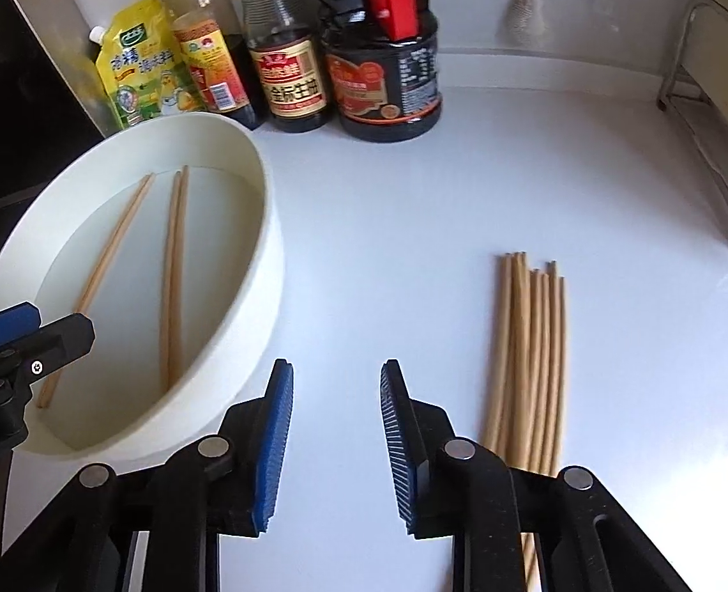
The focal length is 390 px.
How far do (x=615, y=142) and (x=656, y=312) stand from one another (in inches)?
7.24

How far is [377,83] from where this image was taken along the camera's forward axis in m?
0.28

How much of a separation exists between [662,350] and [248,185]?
1.108ft

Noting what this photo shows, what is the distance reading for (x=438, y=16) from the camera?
313mm

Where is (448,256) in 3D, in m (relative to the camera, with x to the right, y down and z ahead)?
(0.060, -0.027, 0.272)

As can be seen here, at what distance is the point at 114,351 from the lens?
0.794 feet

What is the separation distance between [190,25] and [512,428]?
39.3 centimetres

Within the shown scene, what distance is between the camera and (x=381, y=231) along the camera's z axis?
0.29m

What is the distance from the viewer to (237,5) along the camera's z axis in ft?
0.86

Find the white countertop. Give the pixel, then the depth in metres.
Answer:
(557,181), 0.293 metres

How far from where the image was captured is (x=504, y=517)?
0.194 feet

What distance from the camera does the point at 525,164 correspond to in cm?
30.6

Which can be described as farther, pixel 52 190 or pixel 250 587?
pixel 52 190

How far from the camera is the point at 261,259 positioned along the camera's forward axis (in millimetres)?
193

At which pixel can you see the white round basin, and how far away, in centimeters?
(264,257), 19.5 centimeters

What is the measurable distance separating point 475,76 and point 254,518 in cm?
42.4

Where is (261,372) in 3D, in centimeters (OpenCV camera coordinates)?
(-6.7, 5.0, 24.9)

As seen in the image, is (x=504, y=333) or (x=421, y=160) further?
(x=421, y=160)

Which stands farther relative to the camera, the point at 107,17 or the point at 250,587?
the point at 107,17
